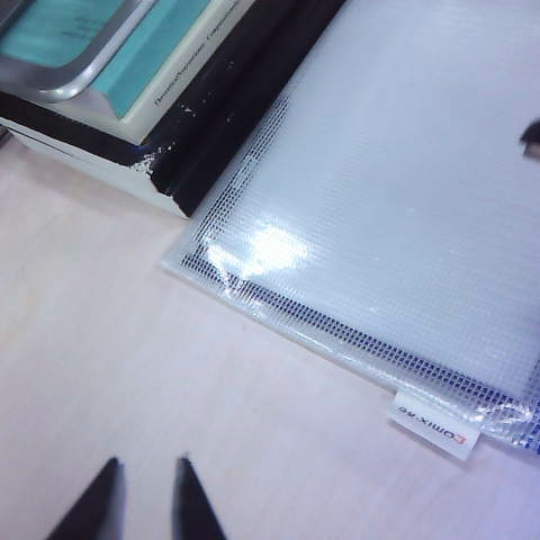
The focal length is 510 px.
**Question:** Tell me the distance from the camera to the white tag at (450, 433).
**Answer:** Somewhere near 9.7in.

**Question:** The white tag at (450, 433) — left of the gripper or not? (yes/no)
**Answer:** No

